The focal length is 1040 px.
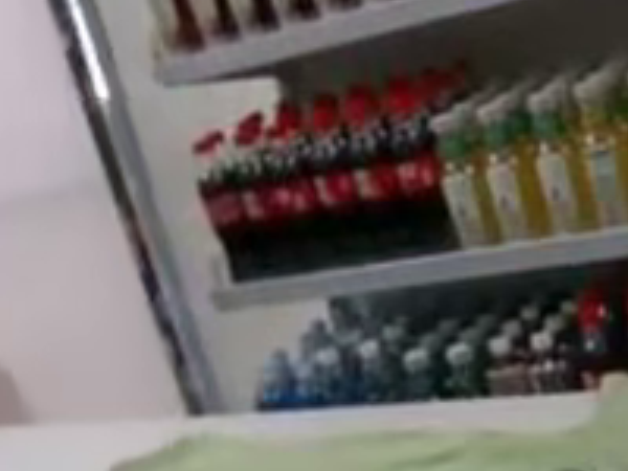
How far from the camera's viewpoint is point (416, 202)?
1.518 m

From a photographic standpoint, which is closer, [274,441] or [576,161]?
[274,441]

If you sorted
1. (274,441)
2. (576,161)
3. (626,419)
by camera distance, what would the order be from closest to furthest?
(626,419), (274,441), (576,161)

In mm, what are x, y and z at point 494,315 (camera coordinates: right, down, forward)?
(286, 126, 1639)

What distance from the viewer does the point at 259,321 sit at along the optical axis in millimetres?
2460

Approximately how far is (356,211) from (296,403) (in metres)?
0.344

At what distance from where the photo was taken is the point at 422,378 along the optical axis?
157.5 centimetres

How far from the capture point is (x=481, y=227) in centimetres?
145.3

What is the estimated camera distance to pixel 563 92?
1.384 m

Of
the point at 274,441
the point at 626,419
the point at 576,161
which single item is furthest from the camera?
the point at 576,161

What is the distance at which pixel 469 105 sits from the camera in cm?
150.2

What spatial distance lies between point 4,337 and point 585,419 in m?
2.685

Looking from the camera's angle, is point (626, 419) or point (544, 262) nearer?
point (626, 419)

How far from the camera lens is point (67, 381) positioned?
300.8cm

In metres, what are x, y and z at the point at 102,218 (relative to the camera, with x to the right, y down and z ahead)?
(-0.492, -0.039, 2.756)

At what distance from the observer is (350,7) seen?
60.44 inches

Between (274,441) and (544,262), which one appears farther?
(544,262)

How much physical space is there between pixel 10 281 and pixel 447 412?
2480mm

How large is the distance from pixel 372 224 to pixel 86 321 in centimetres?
149.2

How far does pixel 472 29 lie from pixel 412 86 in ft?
0.634

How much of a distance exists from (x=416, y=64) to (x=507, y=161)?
399 mm

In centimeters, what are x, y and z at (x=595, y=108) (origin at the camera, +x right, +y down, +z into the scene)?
(36.5, -16.9, 133.0)

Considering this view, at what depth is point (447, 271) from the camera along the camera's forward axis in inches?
58.33
